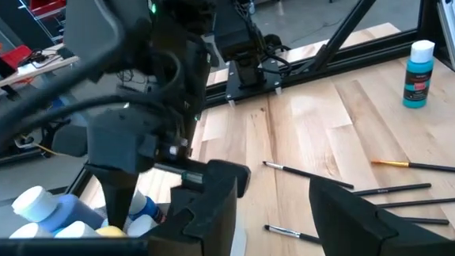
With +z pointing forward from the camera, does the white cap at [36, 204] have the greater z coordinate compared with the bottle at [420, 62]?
no
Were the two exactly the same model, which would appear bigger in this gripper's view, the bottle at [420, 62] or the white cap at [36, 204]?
the white cap
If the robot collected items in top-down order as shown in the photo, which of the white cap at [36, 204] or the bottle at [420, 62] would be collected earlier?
the bottle
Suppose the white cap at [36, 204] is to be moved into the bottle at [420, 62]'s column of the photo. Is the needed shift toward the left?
no
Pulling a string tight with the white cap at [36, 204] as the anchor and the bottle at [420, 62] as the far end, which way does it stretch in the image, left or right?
right
